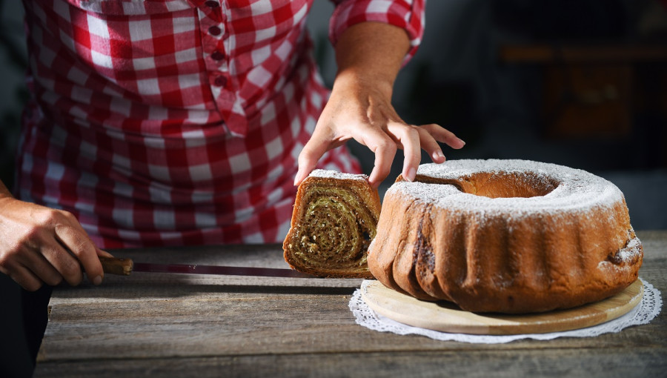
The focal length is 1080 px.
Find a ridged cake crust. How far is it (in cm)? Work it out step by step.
Position in the image: (506, 236)
Opposite edges: (377, 233), (639, 242)
Span in the image = sqrt((639 - 377)^2 + (242 - 233)^2) = 262 px
Real span ≈ 24.0 cm
Distance from the camera = focal length * real span / span in the image = 1080 * 24.0 / 262 = 98.9 cm
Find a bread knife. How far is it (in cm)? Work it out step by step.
Position in the image: (194, 268)
Opposite edges: (102, 265), (316, 277)
Span in the image = sqrt((316 - 102)^2 + (277 - 265)^2) = 214 px
Real span ≈ 22.2 cm
Distance from the camera = focal length * real span / span in the image = 1080 * 22.2 / 214 = 112.0 cm
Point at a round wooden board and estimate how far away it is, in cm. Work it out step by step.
Position in the image: (494, 322)
Opposite edges: (367, 304), (632, 308)
Span in the image = sqrt((632 - 367)^2 + (308 - 304)^2) = 265 px
Real span ≈ 24.1 cm
Distance from the camera = focal length * real span / span in the image = 1080 * 24.1 / 265 = 98.2 cm
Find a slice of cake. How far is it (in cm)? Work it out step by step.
Position in the image: (333, 225)
Opposite edges: (319, 276), (345, 173)
Span in the image = sqrt((345 - 319)^2 + (276 - 173)^2) = 106 px
Real span ≈ 10.9 cm
Distance from the camera = focal length * real span / span in the image = 1080 * 10.9 / 106 = 111.1 cm
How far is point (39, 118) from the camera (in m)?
1.355
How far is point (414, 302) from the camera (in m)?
1.020
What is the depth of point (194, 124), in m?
1.293
